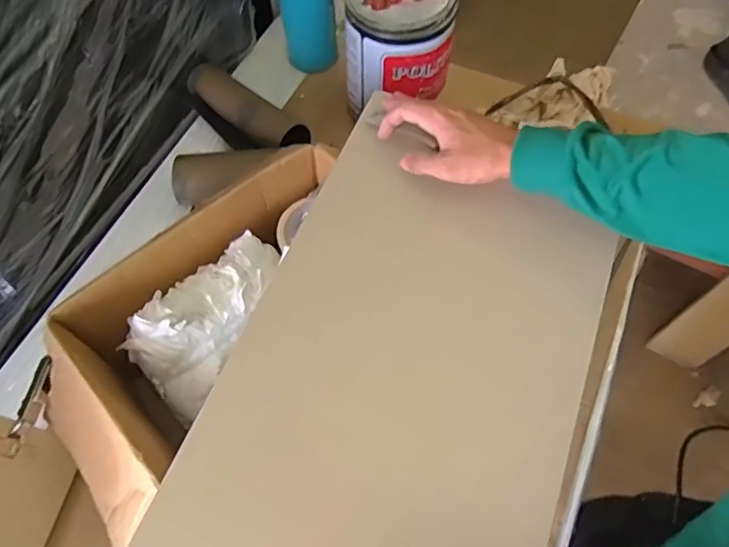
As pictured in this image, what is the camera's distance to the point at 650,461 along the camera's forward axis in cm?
152.2

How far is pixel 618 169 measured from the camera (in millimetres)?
475

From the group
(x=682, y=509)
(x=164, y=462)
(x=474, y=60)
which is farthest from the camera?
(x=474, y=60)

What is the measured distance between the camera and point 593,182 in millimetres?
490

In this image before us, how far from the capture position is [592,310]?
0.65m

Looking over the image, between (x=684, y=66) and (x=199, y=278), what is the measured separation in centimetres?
117.2

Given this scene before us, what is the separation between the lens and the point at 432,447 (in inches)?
25.16

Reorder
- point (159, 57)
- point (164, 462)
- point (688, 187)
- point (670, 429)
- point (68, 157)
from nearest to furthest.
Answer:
point (688, 187)
point (164, 462)
point (68, 157)
point (159, 57)
point (670, 429)

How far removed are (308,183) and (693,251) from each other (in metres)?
0.41

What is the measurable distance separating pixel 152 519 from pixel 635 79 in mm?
1255

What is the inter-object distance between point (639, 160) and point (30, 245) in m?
0.74

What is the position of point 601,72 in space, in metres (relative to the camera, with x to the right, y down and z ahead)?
(0.368, -0.312, 0.858)

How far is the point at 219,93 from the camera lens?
892mm

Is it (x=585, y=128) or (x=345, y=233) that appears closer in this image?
(x=585, y=128)

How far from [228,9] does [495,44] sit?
1652 mm

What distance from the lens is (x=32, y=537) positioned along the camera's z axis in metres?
0.66

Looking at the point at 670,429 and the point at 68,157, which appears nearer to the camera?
the point at 68,157

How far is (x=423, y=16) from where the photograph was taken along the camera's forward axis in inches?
29.73

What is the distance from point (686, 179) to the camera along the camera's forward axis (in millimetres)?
449

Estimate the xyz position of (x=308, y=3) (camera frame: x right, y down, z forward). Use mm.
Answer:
(-89, -431, 883)

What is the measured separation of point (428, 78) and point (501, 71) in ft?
5.50

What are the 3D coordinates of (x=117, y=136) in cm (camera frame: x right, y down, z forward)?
(-35.9, -20.0, 80.2)

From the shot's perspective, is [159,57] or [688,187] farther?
[159,57]
